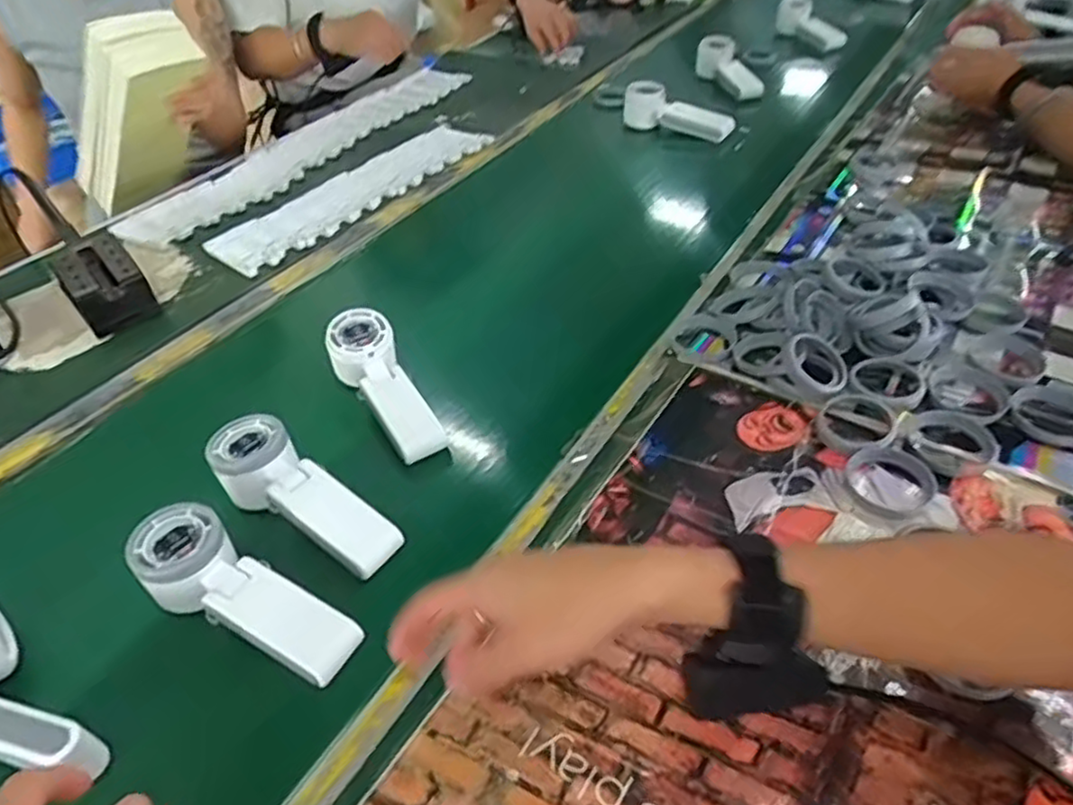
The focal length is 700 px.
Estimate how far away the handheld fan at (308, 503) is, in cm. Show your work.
Opposite edges: (220, 427), (378, 571)
Physical size ≈ 15.8 cm
Apparent size = √((378 − 220)² + (571 − 427)²) = 214 px
Distance = focal length × physical size ÷ apparent size = 700 × 15.8 ÷ 214 = 51.7 cm
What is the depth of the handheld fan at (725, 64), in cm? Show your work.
Opposite edges: (706, 36), (751, 100)
Physical size ≈ 13.2 cm
Apparent size = √((751 − 706)² + (100 − 36)²) = 78 px
Distance = focal length × physical size ÷ apparent size = 700 × 13.2 ÷ 78 = 118.5 cm
